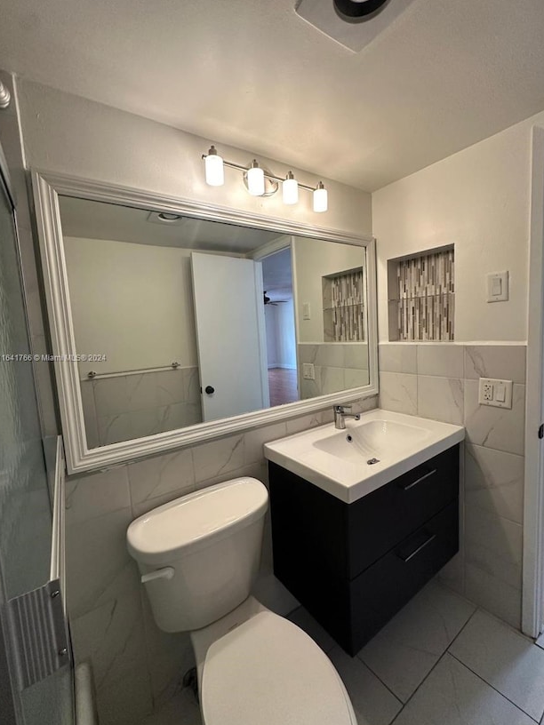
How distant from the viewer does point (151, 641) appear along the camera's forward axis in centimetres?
110

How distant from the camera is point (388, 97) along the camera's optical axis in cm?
98

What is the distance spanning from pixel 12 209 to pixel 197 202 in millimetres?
551

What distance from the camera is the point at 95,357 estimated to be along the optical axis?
101 cm

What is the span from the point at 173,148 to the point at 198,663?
1.66 meters

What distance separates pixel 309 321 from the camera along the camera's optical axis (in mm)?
1664

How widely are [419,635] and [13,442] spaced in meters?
1.72

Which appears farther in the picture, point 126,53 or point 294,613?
point 294,613

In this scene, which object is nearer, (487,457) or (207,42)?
(207,42)

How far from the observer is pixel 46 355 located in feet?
2.95

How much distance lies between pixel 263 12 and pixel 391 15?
0.30 m

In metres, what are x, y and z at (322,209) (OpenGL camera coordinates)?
(0.24, 0.72, -1.41)

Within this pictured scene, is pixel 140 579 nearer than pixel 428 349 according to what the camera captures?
Yes

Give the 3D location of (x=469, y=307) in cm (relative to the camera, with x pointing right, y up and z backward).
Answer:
(89, 25, -135)

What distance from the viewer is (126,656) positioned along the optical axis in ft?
3.49

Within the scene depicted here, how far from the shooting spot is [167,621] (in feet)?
3.17

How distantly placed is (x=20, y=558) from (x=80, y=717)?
853 millimetres

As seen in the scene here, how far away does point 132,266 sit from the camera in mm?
1103

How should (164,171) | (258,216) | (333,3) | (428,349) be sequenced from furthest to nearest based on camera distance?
1. (428,349)
2. (258,216)
3. (164,171)
4. (333,3)

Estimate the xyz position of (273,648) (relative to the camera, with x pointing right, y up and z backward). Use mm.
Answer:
(4, -845, -911)

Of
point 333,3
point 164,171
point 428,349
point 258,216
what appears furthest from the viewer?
point 428,349

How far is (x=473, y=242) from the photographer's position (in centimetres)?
131

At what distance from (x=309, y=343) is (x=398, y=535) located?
3.12ft
